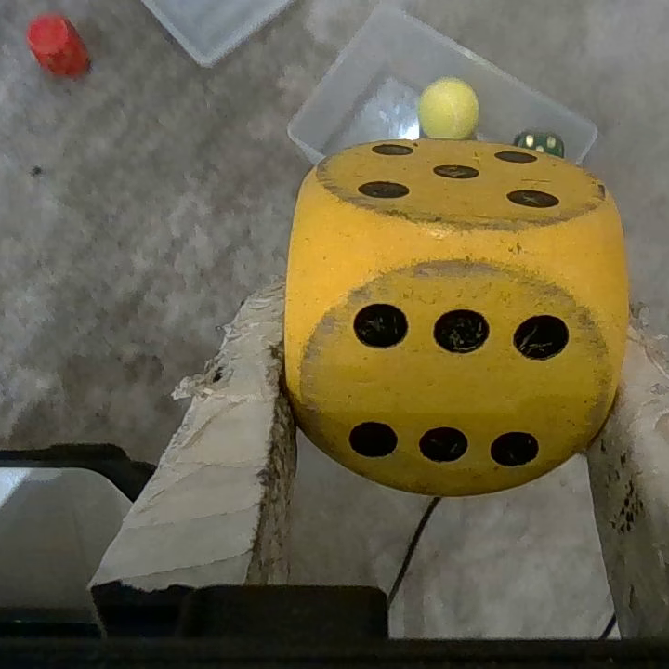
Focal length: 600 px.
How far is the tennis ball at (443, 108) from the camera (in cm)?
63.0
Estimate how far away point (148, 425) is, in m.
0.65
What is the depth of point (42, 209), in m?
0.69
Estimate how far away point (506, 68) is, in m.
0.69
